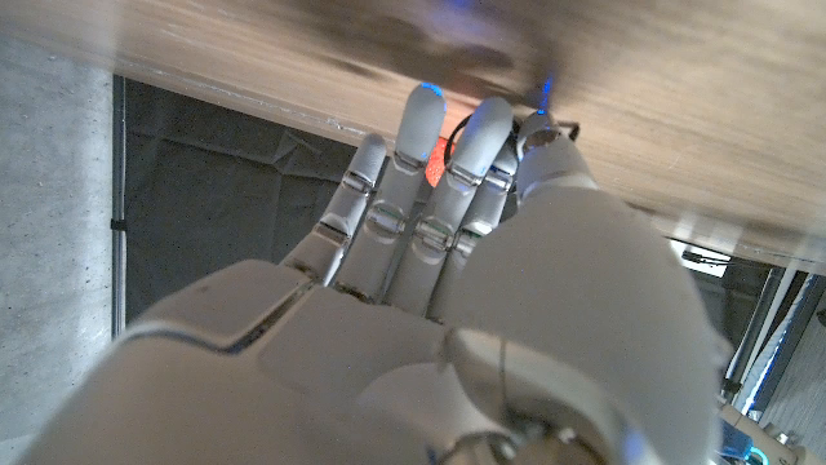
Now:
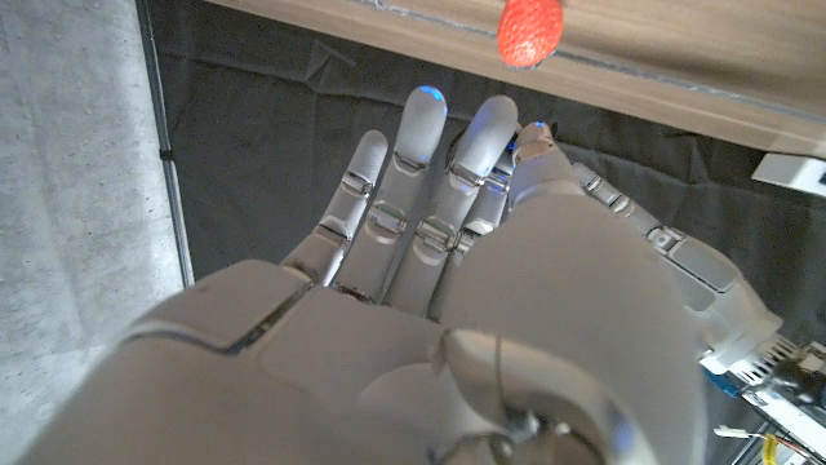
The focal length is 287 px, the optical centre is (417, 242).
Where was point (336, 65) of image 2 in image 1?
[303, 152]
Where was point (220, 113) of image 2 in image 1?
[183, 187]
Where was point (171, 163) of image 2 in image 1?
[121, 232]
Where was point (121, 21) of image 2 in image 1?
[95, 104]
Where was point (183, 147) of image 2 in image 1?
[138, 218]
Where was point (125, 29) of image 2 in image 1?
[97, 110]
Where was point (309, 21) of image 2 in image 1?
[280, 121]
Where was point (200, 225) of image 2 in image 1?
[145, 295]
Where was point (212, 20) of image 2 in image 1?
[187, 109]
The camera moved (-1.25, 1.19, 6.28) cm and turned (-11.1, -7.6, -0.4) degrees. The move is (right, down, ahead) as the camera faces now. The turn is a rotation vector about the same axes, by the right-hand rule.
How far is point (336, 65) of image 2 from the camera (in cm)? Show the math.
Match in image 1: (303, 152)
Lens distortion: small, but non-square pixels can throw off triangulation
Depth ~ 60.7 cm
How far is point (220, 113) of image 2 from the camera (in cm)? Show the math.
Match in image 1: (183, 187)
Lens distortion: small, but non-square pixels can throw off triangulation
Depth ~ 67.7 cm
